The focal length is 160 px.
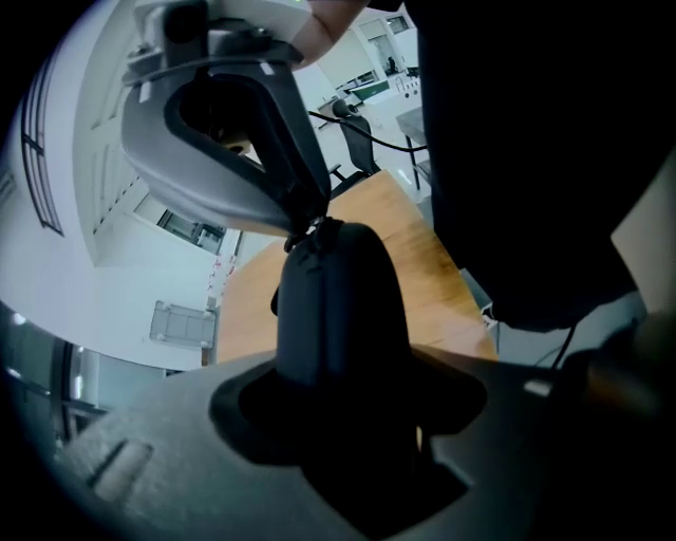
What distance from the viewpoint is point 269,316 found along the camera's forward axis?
18.52 inches

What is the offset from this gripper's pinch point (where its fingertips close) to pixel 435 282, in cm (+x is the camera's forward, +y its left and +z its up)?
(16.8, -16.2, 2.4)

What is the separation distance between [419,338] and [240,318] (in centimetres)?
64.2

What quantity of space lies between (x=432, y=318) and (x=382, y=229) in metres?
0.231

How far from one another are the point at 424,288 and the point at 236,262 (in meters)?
3.599

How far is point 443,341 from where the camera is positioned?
0.770 ft

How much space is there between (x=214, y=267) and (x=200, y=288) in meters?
0.489

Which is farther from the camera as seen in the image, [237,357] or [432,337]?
[237,357]

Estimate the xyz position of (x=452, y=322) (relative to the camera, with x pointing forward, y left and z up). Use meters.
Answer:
(0.238, -0.185, -0.096)

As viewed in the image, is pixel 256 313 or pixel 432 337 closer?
pixel 432 337

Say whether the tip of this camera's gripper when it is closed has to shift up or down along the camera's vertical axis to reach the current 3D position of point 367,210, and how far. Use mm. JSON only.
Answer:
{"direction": "up", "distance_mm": 212}

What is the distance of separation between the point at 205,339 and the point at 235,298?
7.933 feet

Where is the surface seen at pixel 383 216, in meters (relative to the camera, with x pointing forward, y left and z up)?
(0.394, -0.098, 0.132)

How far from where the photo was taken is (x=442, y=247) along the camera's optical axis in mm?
294

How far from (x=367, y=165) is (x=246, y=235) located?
352.3 centimetres

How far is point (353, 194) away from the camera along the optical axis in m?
0.483

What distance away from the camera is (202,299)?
2237 mm

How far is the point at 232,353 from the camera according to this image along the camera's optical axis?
51.3cm

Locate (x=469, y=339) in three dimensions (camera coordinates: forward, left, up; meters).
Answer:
(0.214, -0.207, -0.122)

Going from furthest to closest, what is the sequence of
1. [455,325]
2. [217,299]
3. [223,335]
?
[217,299]
[223,335]
[455,325]

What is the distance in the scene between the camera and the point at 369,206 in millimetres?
432

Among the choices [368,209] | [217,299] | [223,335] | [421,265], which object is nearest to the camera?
[421,265]

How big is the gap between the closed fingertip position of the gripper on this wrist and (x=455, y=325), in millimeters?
225

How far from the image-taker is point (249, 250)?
10.329ft

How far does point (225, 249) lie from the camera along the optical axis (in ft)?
9.965

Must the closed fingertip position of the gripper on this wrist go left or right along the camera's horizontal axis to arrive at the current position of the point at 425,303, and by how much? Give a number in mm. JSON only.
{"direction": "right", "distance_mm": 139}

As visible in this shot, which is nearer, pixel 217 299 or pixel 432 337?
pixel 432 337
